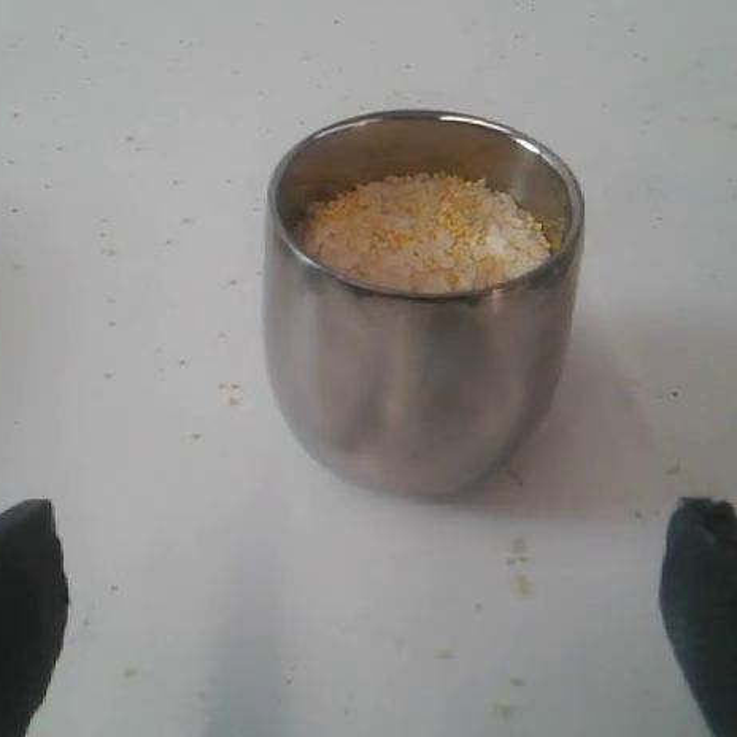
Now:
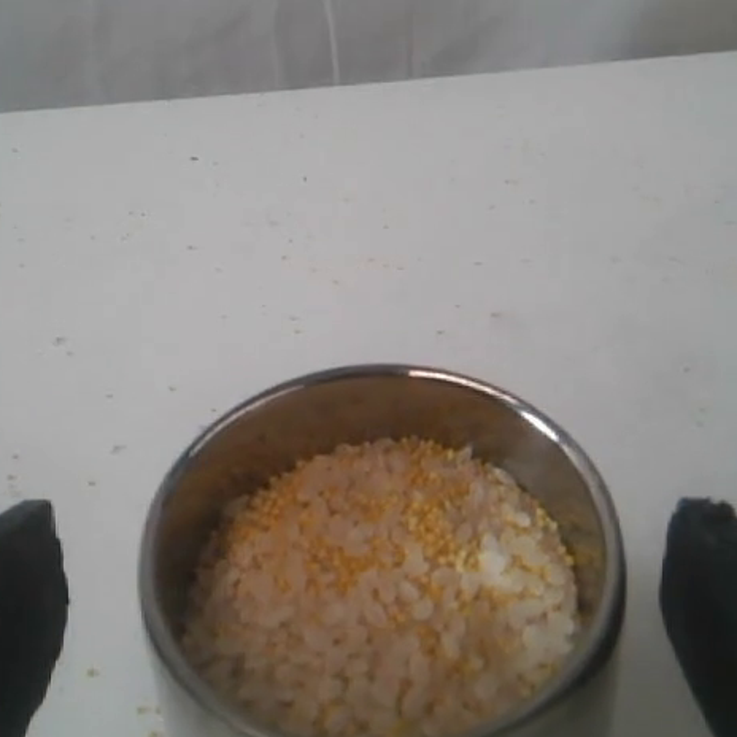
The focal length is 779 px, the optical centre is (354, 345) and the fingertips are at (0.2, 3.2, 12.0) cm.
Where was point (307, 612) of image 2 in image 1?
[370, 261]
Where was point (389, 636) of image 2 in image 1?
[426, 275]
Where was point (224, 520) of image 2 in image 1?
[307, 214]
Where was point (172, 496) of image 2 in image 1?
[282, 176]
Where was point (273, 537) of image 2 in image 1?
[344, 223]
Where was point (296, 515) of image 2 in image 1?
[359, 212]
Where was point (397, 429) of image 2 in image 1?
[431, 169]
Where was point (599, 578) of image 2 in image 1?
[567, 238]
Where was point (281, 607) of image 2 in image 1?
[353, 258]
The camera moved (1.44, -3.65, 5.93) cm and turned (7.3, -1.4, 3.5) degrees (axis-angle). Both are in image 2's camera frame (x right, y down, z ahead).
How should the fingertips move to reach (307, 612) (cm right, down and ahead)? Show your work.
Match in image 1: (370, 261)
Lens distortion: small
With the camera's turn undone = (370, 261) rotated by (-7.3, 1.4, -3.5) degrees = (387, 359)
Parallax in y = 359 - 612 = -253 px
Pixels from centre = 359 - 345 = 14 px
Depth = (focal length * move down - pixels from centre * move ahead) / parallax = (779 * (-3.65) - 14 * 5.93) / (-253) = (-2843.35 - 83.02) / (-253) = -2926.37 / (-253) = 11.6 cm
Right of the camera = (x - centre x) * depth / focal length = (307 - 354) * 11.6 / 779 = -0.7 cm
Down from the camera = (y - centre y) * depth / focal length = (612 - 345) * 11.6 / 779 = 4.0 cm
From the fingertips = (right, down, depth) - fingertips = (-0.7, 4.0, 11.6) - (0.2, 3.2, 12.0) = (-0.9, 0.8, -0.4) cm
Between the fingers? yes
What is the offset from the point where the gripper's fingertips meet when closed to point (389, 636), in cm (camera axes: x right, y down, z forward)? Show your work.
Match in image 1: (426, 275)
Lens distortion: small
With the camera's turn undone = (426, 275) rotated by (-7.3, 1.4, -3.5) degrees = (444, 370)
Parallax in y = 370 - 636 = -266 px
Pixels from centre = 370 - 345 = 25 px
Depth = (focal length * move down - pixels from centre * move ahead) / parallax = (779 * (-3.65) - 25 * 5.93) / (-266) = (-2843.35 - 148.25) / (-266) = -2991.6 / (-266) = 11.2 cm
Right of the camera = (x - centre x) * depth / focal length = (389 - 354) * 11.2 / 779 = 0.5 cm
Down from the camera = (y - centre y) * depth / focal length = (636 - 345) * 11.2 / 779 = 4.2 cm
From the fingertips = (right, down, depth) - fingertips = (0.5, 4.2, 11.2) - (0.2, 3.2, 12.0) = (0.3, 1.0, -0.8) cm
Between the fingers? yes
